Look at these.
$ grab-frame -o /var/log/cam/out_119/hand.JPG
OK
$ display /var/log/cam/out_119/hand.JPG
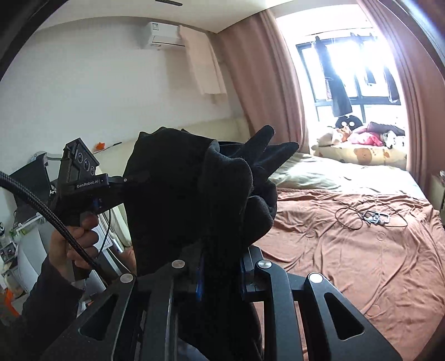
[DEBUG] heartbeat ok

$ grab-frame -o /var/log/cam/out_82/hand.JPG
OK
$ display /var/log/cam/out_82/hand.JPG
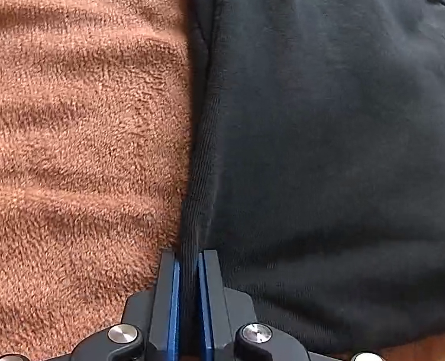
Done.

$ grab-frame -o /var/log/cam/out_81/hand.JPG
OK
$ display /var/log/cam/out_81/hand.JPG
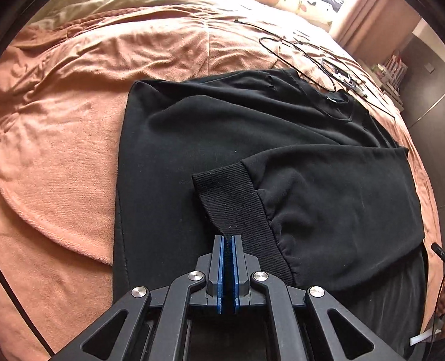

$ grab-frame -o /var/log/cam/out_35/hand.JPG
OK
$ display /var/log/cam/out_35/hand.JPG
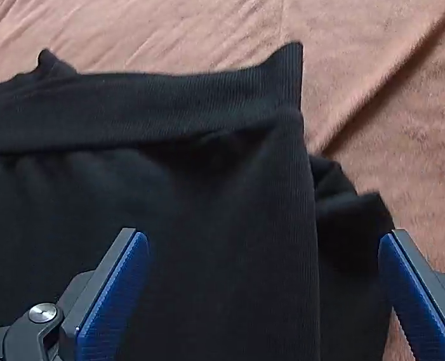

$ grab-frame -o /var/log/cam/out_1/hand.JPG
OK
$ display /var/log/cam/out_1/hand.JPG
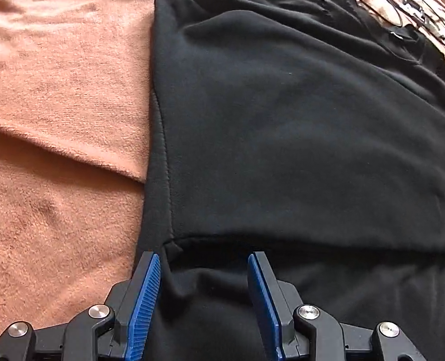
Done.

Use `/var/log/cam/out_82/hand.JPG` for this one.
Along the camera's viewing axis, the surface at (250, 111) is 13 centimeters out.
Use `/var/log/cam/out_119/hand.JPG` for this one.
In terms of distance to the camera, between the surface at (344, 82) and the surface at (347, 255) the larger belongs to the surface at (344, 82).
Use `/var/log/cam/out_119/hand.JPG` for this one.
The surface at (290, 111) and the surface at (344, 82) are 100 centimeters apart.
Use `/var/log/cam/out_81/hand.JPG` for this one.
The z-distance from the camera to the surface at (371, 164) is 23 centimeters.
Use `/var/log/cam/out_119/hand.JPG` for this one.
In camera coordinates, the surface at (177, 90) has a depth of 131 centimeters.
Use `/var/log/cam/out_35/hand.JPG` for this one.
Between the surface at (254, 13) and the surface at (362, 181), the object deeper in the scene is the surface at (254, 13).
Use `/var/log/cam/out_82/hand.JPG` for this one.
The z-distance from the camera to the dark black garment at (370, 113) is 16 centimeters.
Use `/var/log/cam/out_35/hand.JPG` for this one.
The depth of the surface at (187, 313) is 16 centimeters.
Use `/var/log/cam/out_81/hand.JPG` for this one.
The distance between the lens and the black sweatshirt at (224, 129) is 19 centimeters.
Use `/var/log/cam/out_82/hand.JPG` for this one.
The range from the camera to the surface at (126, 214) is 12 centimeters.
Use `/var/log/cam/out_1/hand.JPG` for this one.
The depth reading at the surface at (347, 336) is 7 centimeters.
